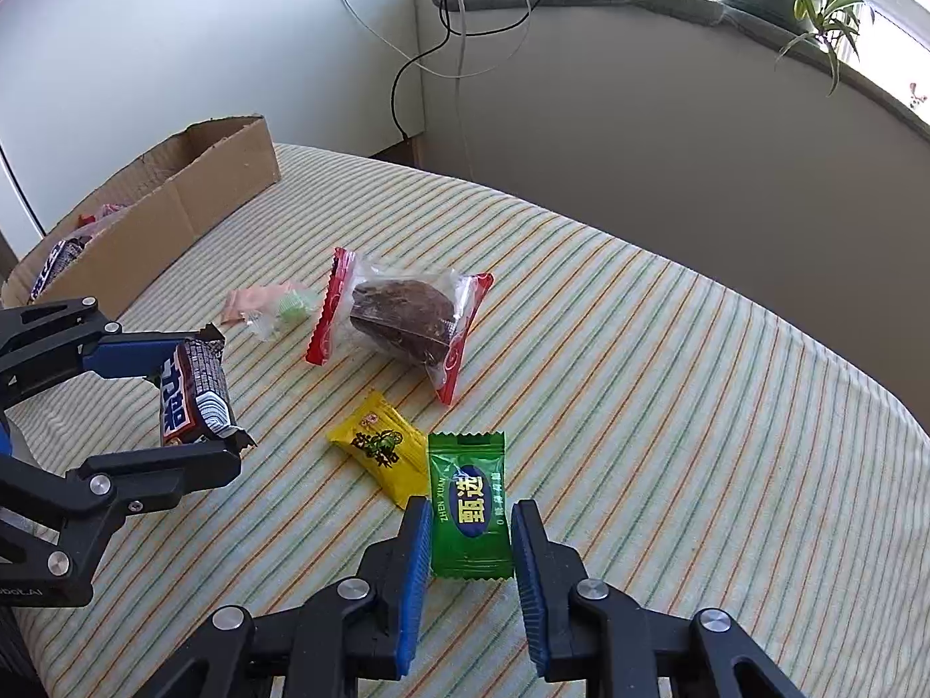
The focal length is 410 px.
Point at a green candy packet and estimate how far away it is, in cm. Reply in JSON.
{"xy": [469, 541], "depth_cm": 12.0}
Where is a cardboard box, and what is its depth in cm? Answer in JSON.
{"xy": [198, 175], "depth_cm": 21.8}
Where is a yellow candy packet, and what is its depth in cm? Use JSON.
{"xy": [376, 435], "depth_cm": 15.1}
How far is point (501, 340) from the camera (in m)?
0.187
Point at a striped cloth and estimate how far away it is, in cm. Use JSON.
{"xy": [711, 459], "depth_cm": 15.0}
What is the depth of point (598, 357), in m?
0.180
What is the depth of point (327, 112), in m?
0.467
